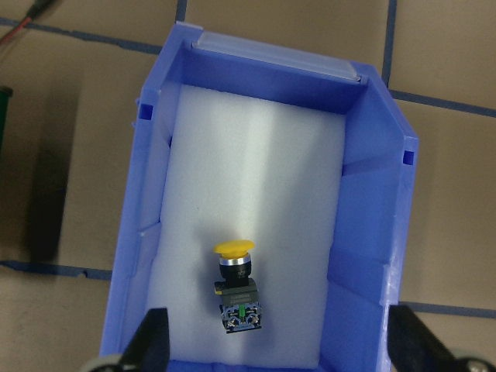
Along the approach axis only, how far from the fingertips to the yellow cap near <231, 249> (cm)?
About 16.0 cm, forward only.
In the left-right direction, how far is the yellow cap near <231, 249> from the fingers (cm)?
That's 2.9 cm left.
